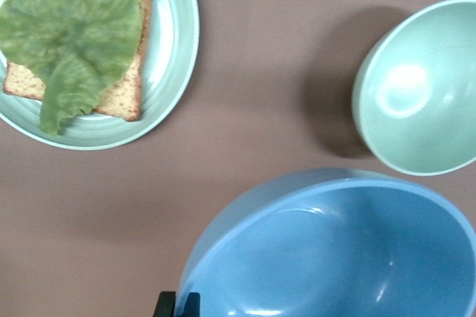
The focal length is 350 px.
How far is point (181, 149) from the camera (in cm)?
34.0
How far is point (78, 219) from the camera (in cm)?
36.3
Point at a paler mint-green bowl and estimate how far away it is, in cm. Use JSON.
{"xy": [418, 96], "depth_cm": 31.6}
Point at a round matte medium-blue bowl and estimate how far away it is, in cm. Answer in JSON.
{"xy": [348, 267], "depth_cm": 19.2}
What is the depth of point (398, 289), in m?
0.178
